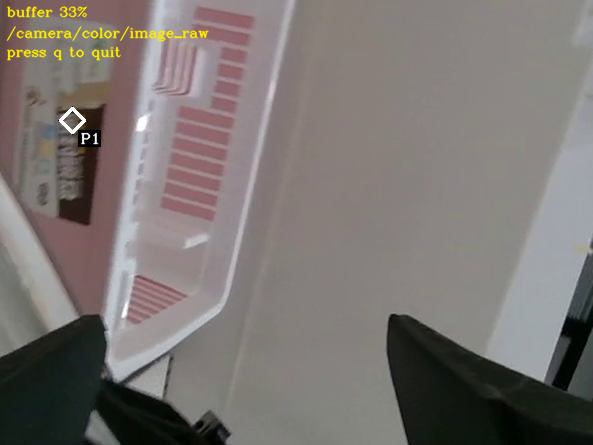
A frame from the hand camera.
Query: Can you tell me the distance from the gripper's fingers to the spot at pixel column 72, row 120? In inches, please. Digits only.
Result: 11.8
